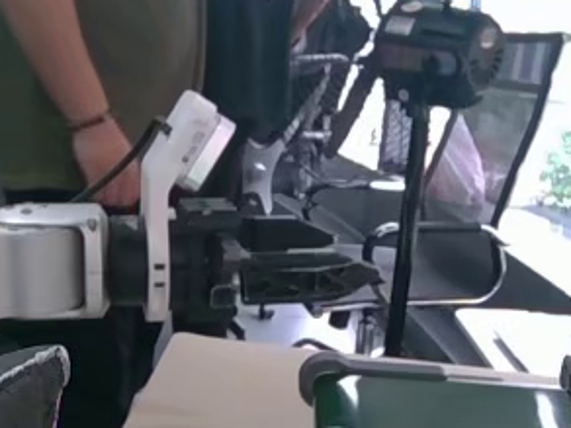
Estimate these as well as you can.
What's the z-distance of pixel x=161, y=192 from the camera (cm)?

40.0 centimetres

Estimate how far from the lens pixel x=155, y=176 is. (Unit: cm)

39.8 centimetres

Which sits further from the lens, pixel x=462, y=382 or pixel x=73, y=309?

pixel x=462, y=382

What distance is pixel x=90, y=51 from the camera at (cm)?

98.7 centimetres

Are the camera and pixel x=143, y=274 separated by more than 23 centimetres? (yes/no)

yes

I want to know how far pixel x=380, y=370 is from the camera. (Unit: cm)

47.6 centimetres

